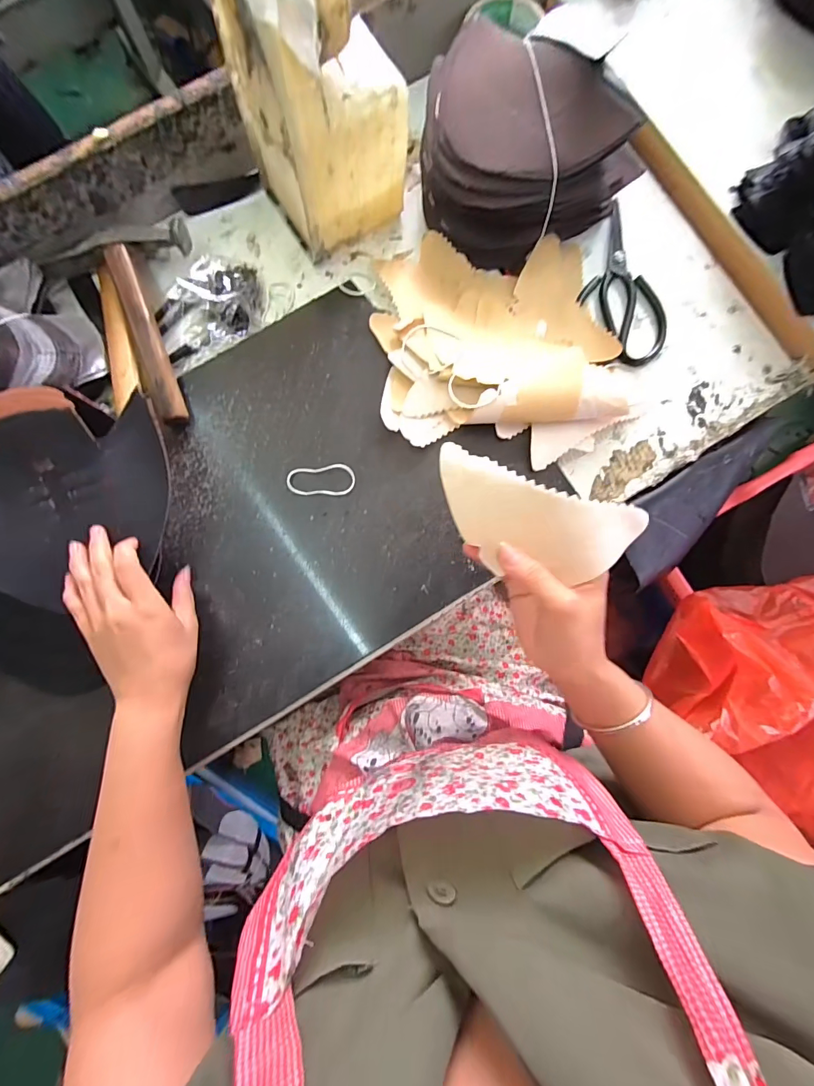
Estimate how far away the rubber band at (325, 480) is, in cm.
41.4
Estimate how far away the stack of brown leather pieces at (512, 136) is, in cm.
40.4
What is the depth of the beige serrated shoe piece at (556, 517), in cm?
28.5
